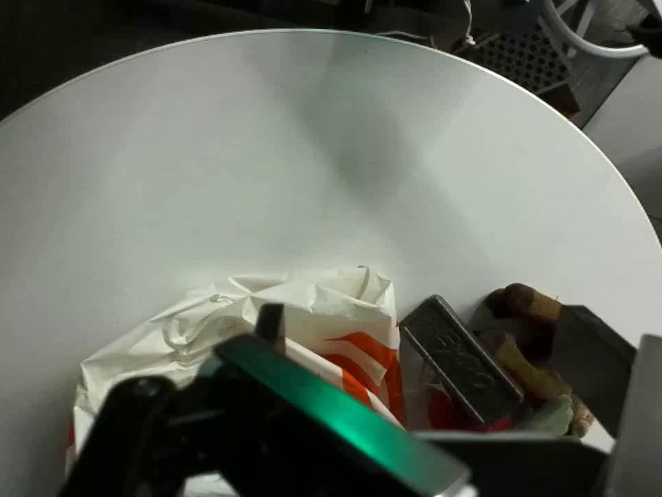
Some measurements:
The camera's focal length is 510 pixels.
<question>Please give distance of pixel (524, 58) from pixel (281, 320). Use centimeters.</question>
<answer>126.9 centimeters.</answer>
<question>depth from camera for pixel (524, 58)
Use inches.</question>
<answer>48.1 inches.</answer>
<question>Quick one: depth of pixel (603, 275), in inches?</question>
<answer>21.1 inches.</answer>
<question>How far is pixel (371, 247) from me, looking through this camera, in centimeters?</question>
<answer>49.3 centimeters.</answer>
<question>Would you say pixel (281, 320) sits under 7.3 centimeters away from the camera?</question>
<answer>No.</answer>
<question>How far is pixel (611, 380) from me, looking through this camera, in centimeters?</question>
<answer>13.2 centimeters.</answer>
